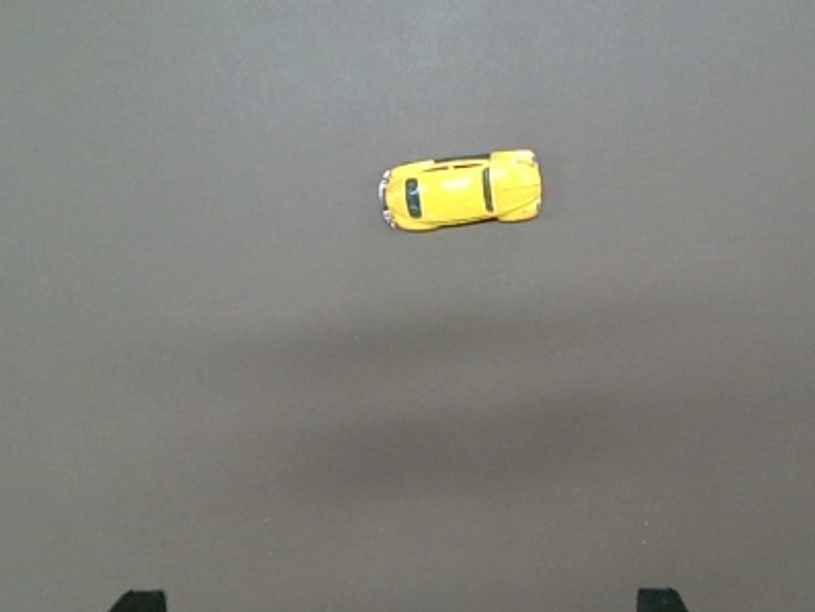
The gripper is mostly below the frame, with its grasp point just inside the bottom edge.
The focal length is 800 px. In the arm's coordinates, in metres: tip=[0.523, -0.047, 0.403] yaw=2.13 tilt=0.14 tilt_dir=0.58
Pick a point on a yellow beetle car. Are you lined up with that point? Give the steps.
Yellow beetle car: pixel (429, 195)
Going straight down, the gripper lands at: (437, 258)
Error right in the picture: about -0.003 m
Error up in the picture: about 0.048 m
Picture right, in the arm's axes = (cos(yaw), sin(yaw)) = (cos(2.13), sin(2.13)) = (-0.531, 0.848)
Picture up, in the arm's axes = (-sin(yaw), cos(yaw)) = (-0.848, -0.531)
Move = error right * picture right + error up * picture up = -0.003 * (-0.531, 0.848) + 0.048 * (-0.848, -0.531) = (-0.039, -0.028) m
Goal = tip + move = (0.523, -0.047) + (-0.039, -0.028) = (0.484, -0.075) m
Distance to move = sqrt((-0.039)^2 + (-0.028)^2) = 0.048 m
Lined up (within 0.02 m)? 0.048 >= 0.02, so no
